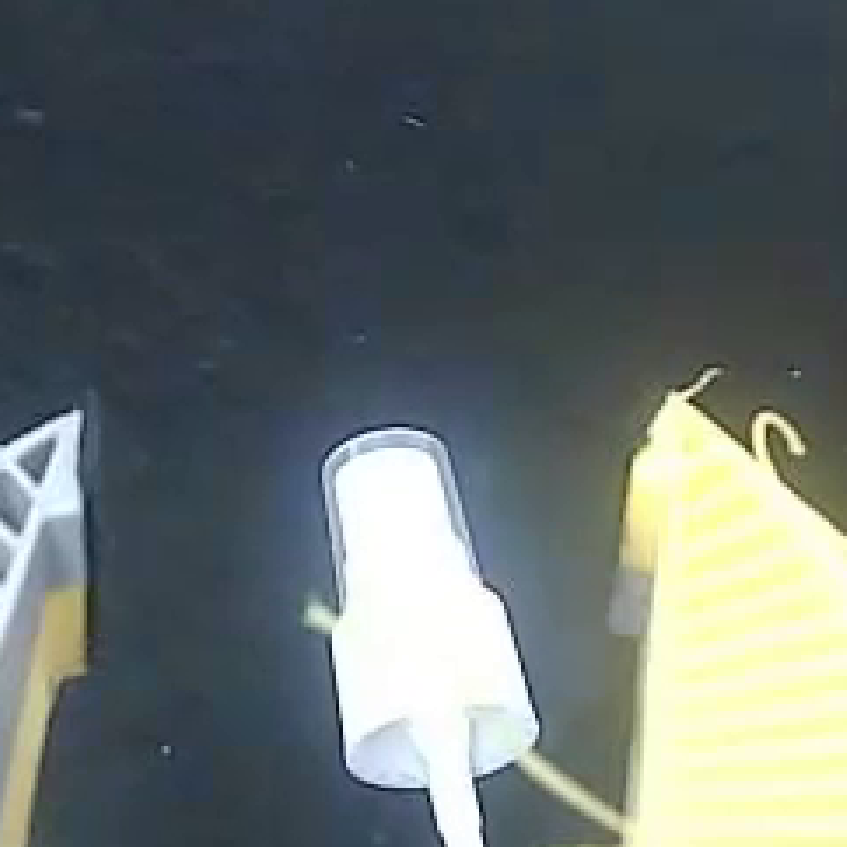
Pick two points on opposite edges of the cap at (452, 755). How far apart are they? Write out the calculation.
Actual size ≈ 2.1 cm
Edge pixels: (363, 779), (535, 733)
Size in pixels = √((535 − 363)² + (779 − 733)²) = 178 px
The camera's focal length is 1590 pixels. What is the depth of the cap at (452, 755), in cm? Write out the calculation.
Distance from the camera = focal length × actual size / size in pixels = 1590 × 2.1 / 178 = 18.8 cm
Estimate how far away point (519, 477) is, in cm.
23.7
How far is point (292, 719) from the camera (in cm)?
20.4
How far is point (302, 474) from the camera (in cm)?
22.9
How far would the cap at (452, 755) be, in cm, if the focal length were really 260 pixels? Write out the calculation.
Distance from the camera = focal length × actual size / size in pixels = 260 × 2.1 / 178 = 3.1 cm
